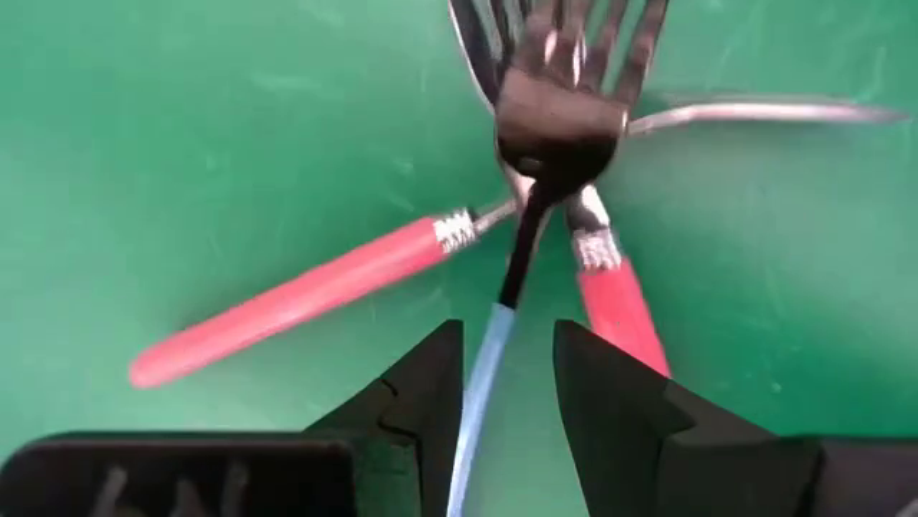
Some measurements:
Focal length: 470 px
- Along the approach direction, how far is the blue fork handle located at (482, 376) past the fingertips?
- Close to 0.5 inches.
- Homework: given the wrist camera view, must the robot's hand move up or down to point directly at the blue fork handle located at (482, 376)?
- Down, toward the blue fork handle located at (482, 376).
